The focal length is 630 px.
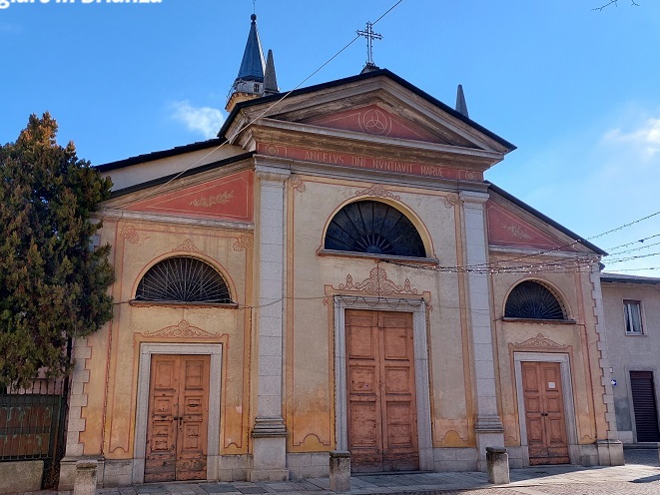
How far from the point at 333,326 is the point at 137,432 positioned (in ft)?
14.7

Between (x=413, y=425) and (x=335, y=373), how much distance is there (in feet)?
7.14

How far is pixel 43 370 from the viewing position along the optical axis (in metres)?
12.3

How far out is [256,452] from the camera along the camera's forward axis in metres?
12.2

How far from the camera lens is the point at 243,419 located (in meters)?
12.5

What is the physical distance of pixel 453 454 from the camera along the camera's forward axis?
1374 centimetres

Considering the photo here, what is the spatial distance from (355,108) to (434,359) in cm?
620

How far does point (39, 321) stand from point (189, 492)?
4027 millimetres

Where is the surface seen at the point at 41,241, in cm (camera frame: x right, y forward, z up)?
(-527, 1137, 12)

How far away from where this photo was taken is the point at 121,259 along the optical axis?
12506 millimetres

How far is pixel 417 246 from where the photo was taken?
1511 cm

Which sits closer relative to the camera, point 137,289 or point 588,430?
point 137,289

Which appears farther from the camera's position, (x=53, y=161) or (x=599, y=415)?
(x=599, y=415)

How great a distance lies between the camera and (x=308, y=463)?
41.2 ft

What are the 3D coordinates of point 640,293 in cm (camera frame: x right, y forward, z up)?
(1066, 2170, -159)

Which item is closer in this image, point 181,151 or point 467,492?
point 467,492

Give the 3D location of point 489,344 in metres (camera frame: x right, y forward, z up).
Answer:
(3.70, 14.58, -2.26)

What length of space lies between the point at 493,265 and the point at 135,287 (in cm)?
847

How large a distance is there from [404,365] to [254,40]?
95.5ft

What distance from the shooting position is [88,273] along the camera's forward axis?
11849mm

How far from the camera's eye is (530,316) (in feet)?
51.3
